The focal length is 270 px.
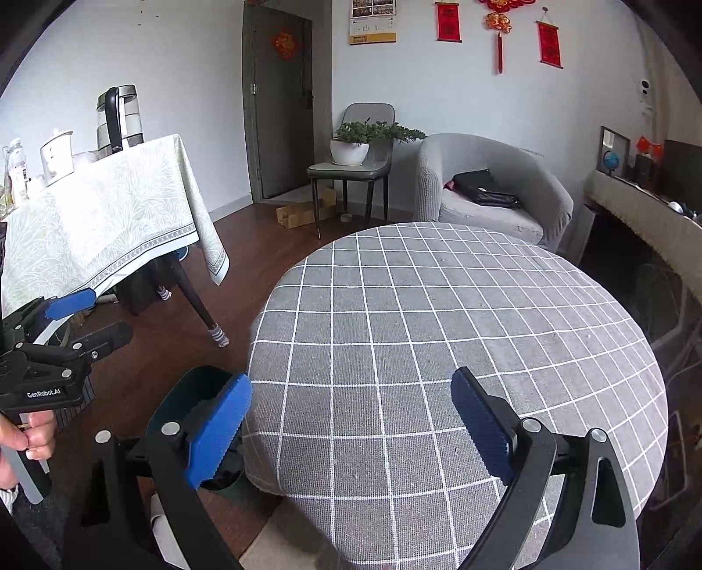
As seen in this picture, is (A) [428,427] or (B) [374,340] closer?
(A) [428,427]

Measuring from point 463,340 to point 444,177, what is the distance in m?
1.316

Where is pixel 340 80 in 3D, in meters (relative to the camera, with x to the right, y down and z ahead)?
(-0.062, -1.437, 1.380)

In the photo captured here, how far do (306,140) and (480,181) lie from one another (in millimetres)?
2062

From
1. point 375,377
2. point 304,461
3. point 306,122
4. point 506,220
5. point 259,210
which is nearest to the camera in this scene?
point 304,461

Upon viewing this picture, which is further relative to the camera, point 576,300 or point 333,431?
point 576,300

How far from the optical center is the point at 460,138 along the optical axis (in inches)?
47.95

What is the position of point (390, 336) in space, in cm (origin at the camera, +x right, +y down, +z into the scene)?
(3.4, 3.4, 22.3)

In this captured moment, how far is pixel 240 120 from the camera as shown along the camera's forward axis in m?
1.802

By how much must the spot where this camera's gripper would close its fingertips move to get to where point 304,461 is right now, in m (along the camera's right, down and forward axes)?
(-0.028, 0.062, 0.008)

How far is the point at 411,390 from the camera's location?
0.180 m

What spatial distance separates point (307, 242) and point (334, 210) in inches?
16.80

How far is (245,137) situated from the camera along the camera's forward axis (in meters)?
1.926

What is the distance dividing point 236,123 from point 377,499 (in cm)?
248.0

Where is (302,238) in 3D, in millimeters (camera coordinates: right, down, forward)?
(-286, -348, 1605)

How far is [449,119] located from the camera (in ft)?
4.150

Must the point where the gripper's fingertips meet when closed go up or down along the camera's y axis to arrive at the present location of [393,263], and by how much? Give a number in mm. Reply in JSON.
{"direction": "up", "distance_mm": 76}

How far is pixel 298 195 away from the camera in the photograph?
2.404 meters

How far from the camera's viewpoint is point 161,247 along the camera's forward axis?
0.530 metres

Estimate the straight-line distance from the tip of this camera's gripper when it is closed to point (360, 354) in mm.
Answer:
79

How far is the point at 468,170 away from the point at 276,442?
153.9 cm

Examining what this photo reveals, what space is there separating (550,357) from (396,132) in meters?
1.442

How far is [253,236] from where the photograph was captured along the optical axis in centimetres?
167.9

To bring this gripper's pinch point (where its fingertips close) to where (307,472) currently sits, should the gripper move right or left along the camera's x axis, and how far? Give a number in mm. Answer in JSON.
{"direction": "left", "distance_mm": 26}

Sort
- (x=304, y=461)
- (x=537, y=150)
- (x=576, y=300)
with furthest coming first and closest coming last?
(x=537, y=150) > (x=576, y=300) > (x=304, y=461)

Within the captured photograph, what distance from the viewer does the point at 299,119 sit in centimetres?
230.8

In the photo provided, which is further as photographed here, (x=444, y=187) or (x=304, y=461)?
(x=444, y=187)
